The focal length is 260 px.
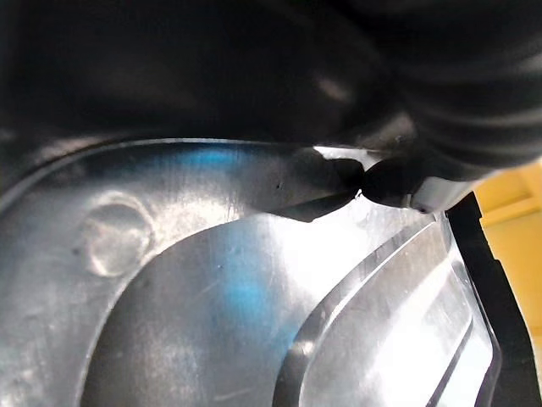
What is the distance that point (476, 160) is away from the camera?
63mm

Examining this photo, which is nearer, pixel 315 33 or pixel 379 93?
pixel 315 33

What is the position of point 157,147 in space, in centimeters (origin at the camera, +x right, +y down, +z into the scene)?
(-3.3, -1.8, 7.1)

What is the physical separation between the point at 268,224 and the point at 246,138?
29 mm

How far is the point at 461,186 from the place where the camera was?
74 millimetres

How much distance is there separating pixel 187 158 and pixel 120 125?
18mm

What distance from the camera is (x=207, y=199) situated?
7.8 cm

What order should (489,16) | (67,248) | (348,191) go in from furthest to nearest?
(348,191), (67,248), (489,16)

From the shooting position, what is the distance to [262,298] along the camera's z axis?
0.088 meters

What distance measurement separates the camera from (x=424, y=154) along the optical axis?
7.4cm

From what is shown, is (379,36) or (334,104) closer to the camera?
(379,36)

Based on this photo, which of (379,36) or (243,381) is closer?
(379,36)

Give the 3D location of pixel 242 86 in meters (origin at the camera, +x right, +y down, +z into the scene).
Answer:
(-0.009, -0.031, 0.063)

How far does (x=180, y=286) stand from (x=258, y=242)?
0.091ft

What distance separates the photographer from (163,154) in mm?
71

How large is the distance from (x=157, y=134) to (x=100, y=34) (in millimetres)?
25

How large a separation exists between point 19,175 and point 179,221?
0.115 ft

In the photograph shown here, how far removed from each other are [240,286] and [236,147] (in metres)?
0.045

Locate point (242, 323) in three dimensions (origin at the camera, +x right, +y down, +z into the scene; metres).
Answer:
(-0.012, 0.036, 0.083)

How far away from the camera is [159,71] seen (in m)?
0.054

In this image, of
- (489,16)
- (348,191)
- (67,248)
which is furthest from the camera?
(348,191)

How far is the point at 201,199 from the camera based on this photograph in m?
0.077

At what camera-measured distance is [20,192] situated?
0.183 ft
